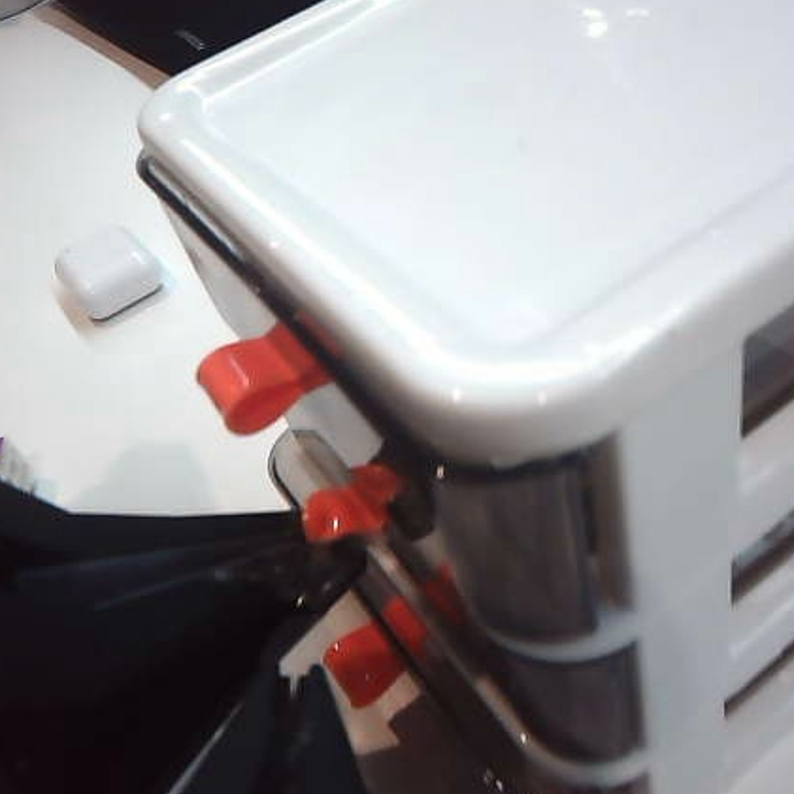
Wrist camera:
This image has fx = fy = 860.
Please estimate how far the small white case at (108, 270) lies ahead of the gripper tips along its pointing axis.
Roughly 30.4 cm.
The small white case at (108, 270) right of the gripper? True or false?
False.
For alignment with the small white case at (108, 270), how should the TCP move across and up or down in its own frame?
Left 12.4 cm, then down 9.1 cm.
